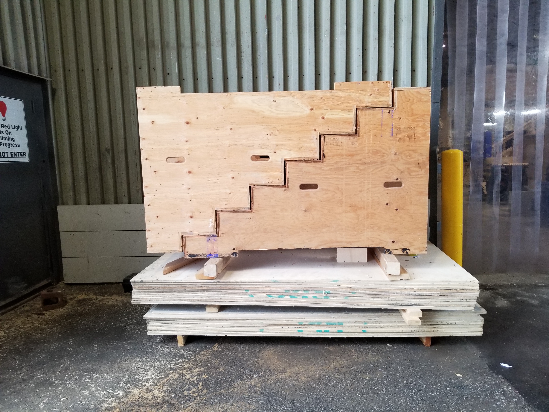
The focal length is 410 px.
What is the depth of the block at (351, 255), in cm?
341.5
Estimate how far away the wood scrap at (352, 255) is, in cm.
341.5
